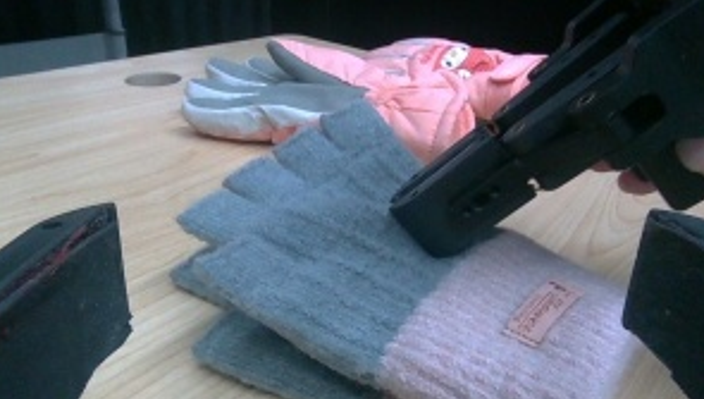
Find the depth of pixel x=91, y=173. Roughly 29.2 centimetres.
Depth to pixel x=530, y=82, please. Roughly 18.5 centimetres.
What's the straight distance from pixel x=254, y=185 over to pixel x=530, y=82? Roughly 10.7 centimetres.
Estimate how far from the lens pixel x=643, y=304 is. Roughly 8.5 centimetres.
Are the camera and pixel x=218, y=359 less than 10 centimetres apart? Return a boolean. False
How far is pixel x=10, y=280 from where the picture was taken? Roughly 6.5 centimetres.
